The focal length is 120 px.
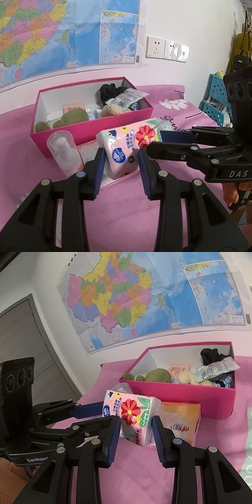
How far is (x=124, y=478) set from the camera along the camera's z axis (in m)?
0.166

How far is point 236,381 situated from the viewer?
0.216 metres

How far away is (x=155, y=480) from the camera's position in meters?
0.142

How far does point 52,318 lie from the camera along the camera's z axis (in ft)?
3.056

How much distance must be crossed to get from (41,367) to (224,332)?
157.4cm

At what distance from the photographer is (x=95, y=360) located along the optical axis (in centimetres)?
81.1

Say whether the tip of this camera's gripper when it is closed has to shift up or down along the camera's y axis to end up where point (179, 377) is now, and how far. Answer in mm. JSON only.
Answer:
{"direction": "up", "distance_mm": 49}

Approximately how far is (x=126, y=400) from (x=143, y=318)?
35.5cm

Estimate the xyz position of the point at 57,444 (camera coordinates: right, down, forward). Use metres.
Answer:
(-0.063, 0.057, 0.082)

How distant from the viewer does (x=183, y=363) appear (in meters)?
0.353

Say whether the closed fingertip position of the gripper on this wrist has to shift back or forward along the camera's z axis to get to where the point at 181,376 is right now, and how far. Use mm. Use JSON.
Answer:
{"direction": "forward", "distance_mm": 69}

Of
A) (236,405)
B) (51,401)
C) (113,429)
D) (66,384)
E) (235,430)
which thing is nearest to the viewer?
(113,429)

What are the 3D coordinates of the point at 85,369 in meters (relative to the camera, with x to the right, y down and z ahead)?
(-0.357, -0.077, 1.028)

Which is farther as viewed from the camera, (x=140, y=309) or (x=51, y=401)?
(x=51, y=401)

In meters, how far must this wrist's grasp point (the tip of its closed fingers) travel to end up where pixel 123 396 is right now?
0.032

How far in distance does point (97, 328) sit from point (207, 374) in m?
0.564

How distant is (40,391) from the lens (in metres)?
1.138

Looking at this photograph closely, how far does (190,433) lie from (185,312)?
31.3cm

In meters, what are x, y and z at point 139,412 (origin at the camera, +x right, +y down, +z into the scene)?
(0.013, 0.033, 0.110)

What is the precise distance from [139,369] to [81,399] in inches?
13.42

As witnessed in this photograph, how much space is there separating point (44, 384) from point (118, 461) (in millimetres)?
1365

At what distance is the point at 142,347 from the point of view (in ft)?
1.538

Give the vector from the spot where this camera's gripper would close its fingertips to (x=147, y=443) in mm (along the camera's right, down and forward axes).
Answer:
(8, 18, -19)

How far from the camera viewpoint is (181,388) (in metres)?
0.196

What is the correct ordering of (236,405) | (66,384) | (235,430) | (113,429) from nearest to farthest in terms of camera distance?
1. (113,429)
2. (235,430)
3. (236,405)
4. (66,384)

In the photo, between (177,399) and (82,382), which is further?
(82,382)
